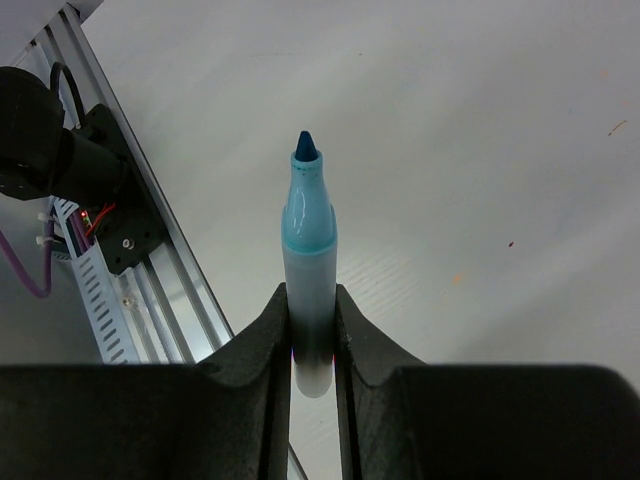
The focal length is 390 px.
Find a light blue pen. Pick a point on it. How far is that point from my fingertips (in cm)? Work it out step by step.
Where the fingertips would meet: at (312, 295), depth: about 14.9 cm
Light blue pen: at (310, 232), depth: about 9.2 cm
Ahead = object depth - fingertip depth = 9.2 - 14.9 = -5.7 cm
Right of the fingertips: about 0.0 cm
Down from the fingertips: about -2.3 cm
Distance = sqrt(ahead^2 + right^2 + down^2) = sqrt((-5.7)^2 + 0.0^2 + (-2.3)^2) = 6.1 cm
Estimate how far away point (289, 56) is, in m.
0.359
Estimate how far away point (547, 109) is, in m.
0.263
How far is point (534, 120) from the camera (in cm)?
26.4
